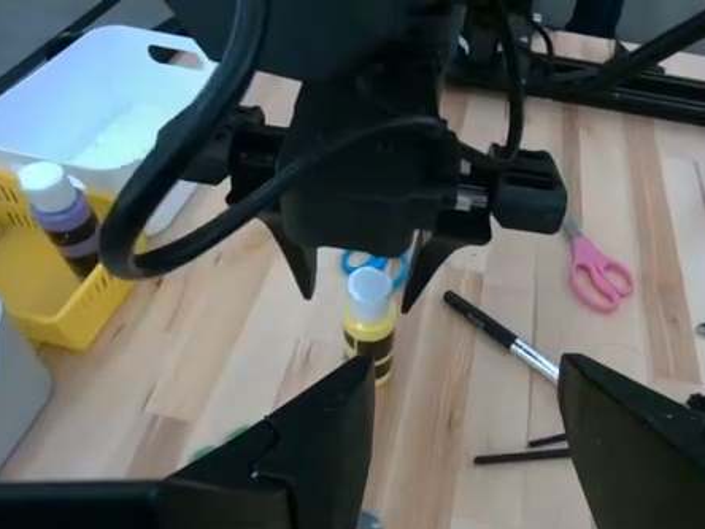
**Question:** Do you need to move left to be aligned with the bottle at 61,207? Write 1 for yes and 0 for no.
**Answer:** 1

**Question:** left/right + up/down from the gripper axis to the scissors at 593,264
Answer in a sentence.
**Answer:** It's 13.3 centimetres right and 7.7 centimetres down.

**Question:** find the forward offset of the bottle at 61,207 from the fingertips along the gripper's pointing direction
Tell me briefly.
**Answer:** 23.7 centimetres along the approach axis.

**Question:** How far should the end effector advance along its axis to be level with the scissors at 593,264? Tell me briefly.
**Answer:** 33.8 centimetres.

